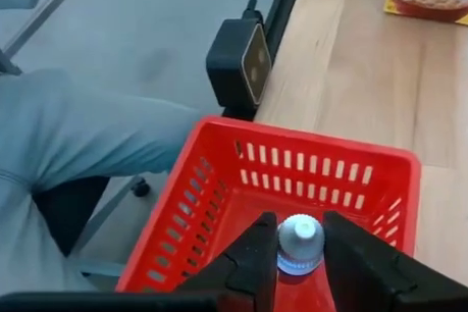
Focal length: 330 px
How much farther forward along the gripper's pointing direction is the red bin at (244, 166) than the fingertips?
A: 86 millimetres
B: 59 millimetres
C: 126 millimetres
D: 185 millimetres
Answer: A
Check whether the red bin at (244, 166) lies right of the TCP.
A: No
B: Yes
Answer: A
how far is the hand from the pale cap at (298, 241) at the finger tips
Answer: 11 millimetres
